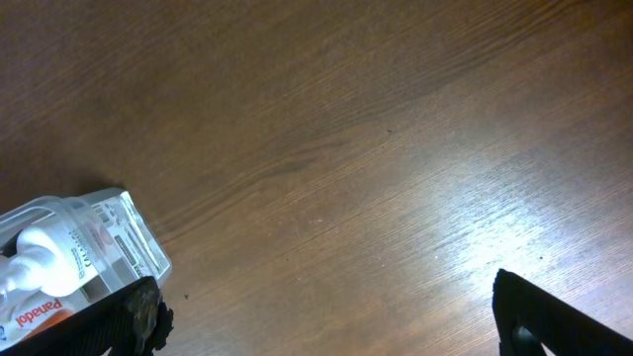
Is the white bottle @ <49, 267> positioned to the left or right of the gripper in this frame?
left
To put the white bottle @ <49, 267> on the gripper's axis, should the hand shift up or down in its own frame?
down
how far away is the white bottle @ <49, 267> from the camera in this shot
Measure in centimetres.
24.3 cm
